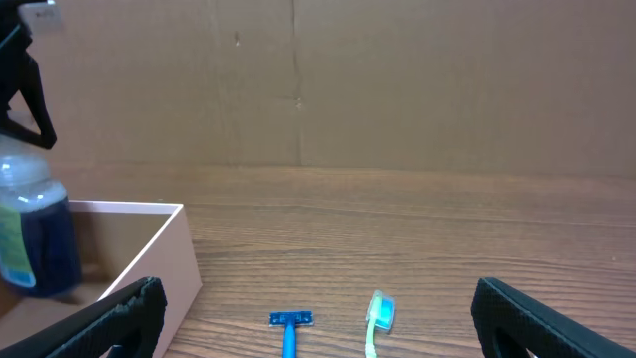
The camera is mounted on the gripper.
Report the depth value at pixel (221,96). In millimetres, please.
Maybe 597 mm.
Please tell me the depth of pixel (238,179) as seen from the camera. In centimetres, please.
Close to 59.7 cm.
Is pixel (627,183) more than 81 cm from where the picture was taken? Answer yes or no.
no
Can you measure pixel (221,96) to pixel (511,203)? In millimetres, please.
Straight line: 524 mm.
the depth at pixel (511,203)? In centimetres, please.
Maybe 50.4 cm.
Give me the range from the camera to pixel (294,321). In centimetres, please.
Roughly 30.3 cm from the viewpoint.
